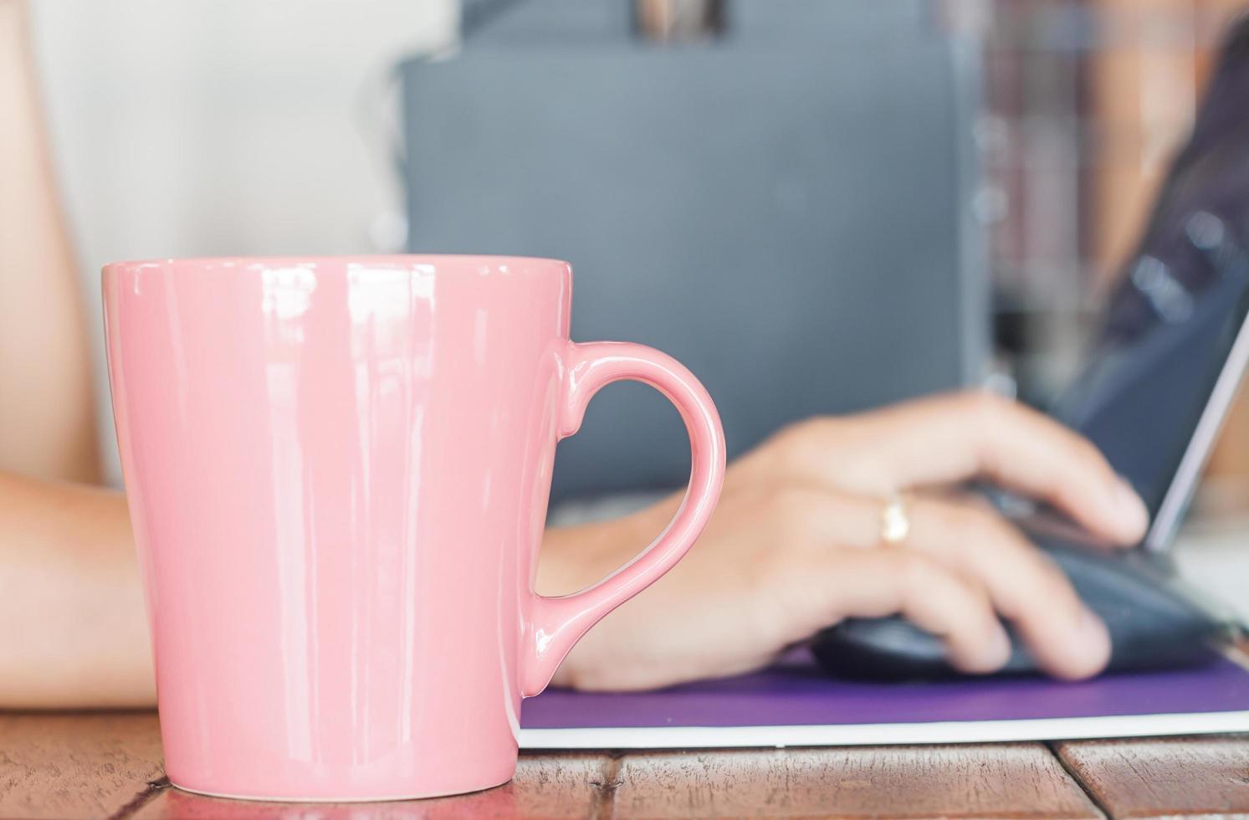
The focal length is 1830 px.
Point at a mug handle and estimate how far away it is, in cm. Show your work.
Location: (678, 531)
Edge pixels: (536, 694), (668, 356)
Apparent size = sqrt((668 - 536)^2 + (694 - 356)^2) = 363 px
Real size: about 7.4 cm
Depth = focal length * real size / apparent size = 1830 * 7.4 / 363 = 37.3 cm
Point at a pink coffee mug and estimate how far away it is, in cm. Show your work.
Location: (359, 511)
Edge pixels: (324, 796), (394, 256)
Apparent size = sqrt((394 - 324)^2 + (796 - 256)^2) = 545 px
Real size: about 10.4 cm
Depth = focal length * real size / apparent size = 1830 * 10.4 / 545 = 34.9 cm
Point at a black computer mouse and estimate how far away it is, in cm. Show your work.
Location: (1101, 587)
Edge pixels: (812, 652), (1224, 622)
Apparent size = sqrt((1224 - 812)^2 + (652 - 622)^2) = 413 px
Real size: about 9.8 cm
Depth = focal length * real size / apparent size = 1830 * 9.8 / 413 = 43.4 cm
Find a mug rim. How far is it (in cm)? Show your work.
Location: (345, 261)
Edge pixels: (101, 269), (566, 261)
Apparent size = sqrt((566 - 101)^2 + (269 - 261)^2) = 465 px
Real size: about 8.8 cm
Depth = focal length * real size / apparent size = 1830 * 8.8 / 465 = 34.6 cm
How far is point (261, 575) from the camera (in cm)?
34.6
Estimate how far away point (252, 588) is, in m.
0.347
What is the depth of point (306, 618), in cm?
34.6
